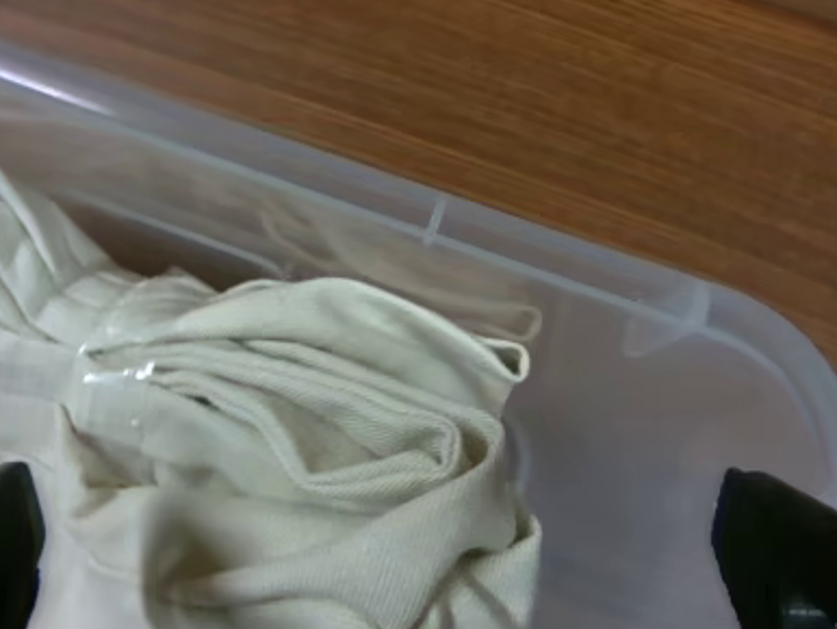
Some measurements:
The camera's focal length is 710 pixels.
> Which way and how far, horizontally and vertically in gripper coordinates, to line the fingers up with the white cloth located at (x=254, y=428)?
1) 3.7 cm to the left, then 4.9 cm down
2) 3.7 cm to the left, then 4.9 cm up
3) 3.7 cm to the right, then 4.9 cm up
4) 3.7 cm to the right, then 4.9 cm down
1) 3.7 cm to the left, then 4.9 cm down
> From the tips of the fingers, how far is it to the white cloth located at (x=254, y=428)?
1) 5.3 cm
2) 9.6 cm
2) 9.6 cm
